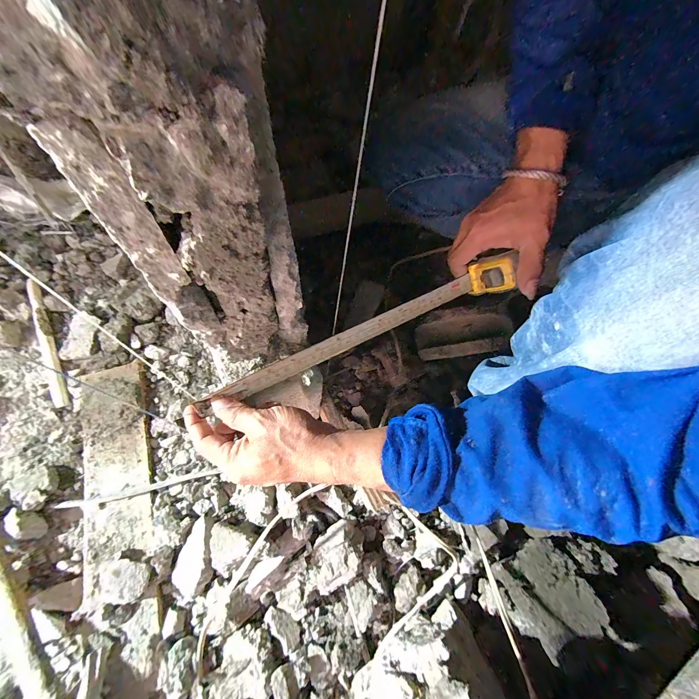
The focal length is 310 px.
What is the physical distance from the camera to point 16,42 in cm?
8.3

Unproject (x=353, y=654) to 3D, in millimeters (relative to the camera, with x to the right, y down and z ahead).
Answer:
(6, 432, 434)

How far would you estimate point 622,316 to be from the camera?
18.1 cm

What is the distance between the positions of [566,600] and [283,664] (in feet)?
1.259

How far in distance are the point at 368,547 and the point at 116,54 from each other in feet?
1.858

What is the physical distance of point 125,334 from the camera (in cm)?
58.8

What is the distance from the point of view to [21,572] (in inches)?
17.97

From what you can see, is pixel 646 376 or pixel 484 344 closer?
pixel 646 376

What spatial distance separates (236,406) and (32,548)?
520 mm

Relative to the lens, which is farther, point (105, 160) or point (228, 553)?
point (228, 553)

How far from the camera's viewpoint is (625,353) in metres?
0.186

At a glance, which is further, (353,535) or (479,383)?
(353,535)

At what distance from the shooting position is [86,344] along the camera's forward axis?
0.590 m

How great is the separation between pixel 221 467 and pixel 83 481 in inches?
17.33

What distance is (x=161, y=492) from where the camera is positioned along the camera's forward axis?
51.2cm

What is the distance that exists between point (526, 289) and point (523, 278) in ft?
0.037

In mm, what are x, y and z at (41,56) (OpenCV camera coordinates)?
(-87, -83, 87)

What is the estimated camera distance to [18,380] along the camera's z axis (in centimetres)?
58.1

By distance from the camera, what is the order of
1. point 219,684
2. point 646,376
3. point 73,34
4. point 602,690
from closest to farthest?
point 73,34 → point 646,376 → point 602,690 → point 219,684

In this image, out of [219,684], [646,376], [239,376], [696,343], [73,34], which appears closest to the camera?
[73,34]

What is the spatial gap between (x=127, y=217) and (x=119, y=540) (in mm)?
553

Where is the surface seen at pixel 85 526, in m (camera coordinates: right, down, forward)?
(-0.416, 0.279, 0.482)

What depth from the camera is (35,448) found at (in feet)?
1.758
